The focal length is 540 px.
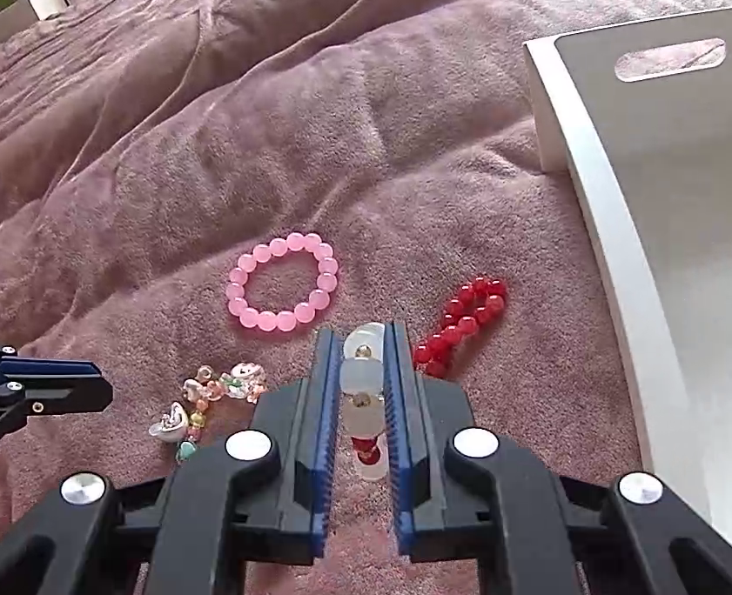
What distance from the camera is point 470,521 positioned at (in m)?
0.073

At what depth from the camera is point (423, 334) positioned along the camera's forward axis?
0.969 feet

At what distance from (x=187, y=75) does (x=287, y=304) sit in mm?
284

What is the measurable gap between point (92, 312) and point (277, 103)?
0.724 feet

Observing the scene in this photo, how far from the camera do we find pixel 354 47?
1.421 ft

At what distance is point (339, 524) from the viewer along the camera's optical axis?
24.6cm

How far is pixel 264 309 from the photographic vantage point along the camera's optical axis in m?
0.326

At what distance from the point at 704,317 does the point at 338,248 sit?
22.4cm

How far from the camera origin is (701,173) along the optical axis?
29.2 centimetres

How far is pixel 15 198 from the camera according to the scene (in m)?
0.462

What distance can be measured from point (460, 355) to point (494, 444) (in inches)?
7.87

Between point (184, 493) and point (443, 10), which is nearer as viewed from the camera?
point (184, 493)

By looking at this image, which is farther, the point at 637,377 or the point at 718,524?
the point at 718,524

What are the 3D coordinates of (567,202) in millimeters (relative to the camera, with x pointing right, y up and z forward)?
(126, 56, 314)

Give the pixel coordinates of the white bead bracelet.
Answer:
[365,377]

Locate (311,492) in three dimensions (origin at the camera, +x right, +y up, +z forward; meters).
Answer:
(-0.008, -0.030, 0.078)

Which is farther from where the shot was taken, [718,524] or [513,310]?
[513,310]

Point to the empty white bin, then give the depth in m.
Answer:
[624, 252], 0.174 m

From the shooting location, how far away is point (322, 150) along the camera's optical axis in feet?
1.241
